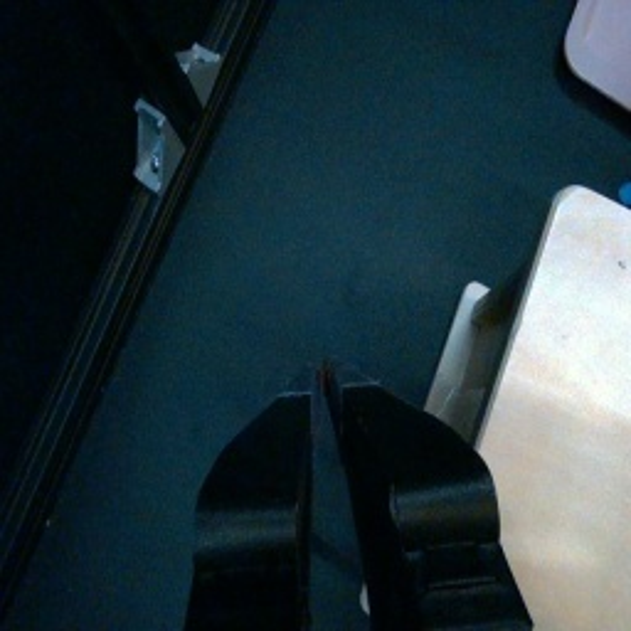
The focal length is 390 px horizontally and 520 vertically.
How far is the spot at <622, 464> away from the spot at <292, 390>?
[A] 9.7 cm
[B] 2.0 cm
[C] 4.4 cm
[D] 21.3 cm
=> [A]
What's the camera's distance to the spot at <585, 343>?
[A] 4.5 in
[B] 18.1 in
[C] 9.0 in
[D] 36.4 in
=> [A]
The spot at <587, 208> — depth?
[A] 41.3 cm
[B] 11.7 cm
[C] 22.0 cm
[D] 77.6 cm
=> [B]
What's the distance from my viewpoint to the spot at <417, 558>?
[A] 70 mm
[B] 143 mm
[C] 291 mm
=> [A]
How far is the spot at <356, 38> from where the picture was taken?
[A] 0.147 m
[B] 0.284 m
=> [B]
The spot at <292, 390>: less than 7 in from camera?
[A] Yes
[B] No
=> [A]
